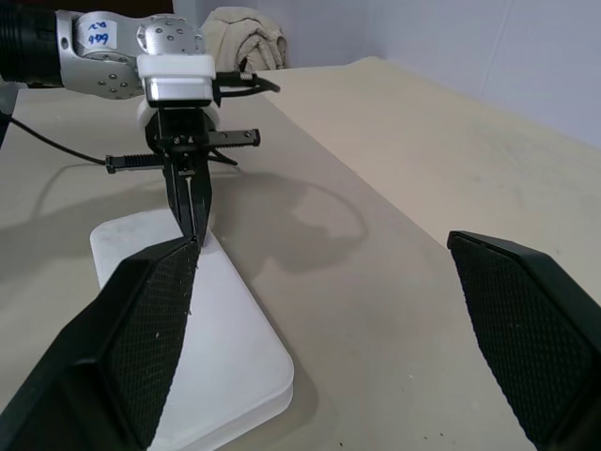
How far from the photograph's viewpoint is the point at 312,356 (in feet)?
0.811

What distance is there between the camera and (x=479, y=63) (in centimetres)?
68.7

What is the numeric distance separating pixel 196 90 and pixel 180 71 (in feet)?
0.052

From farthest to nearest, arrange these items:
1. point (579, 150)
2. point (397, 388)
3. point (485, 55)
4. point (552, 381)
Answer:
point (485, 55), point (579, 150), point (397, 388), point (552, 381)

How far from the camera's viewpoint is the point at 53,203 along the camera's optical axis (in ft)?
1.207

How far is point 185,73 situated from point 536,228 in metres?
0.366

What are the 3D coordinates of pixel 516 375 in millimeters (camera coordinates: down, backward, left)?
(29, -72, -43)

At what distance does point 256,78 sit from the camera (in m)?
0.321

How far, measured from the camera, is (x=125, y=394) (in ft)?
0.201

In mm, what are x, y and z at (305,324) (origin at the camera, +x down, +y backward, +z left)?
(71, -267, -7)

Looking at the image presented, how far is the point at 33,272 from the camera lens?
29.6cm

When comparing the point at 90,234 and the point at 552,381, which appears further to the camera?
the point at 90,234

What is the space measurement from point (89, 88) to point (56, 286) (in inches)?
6.34

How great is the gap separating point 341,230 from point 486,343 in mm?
278

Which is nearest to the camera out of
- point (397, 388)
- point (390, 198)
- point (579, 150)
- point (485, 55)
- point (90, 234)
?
point (397, 388)

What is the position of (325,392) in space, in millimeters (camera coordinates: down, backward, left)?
(103, -229, -18)

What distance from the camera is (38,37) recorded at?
274mm

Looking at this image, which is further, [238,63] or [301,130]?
[238,63]

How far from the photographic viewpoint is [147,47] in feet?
0.928

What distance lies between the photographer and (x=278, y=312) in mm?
274

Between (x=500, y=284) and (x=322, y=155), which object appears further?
(x=322, y=155)

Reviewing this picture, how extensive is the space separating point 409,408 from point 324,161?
0.316 metres

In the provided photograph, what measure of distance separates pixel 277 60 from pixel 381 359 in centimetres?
119.0
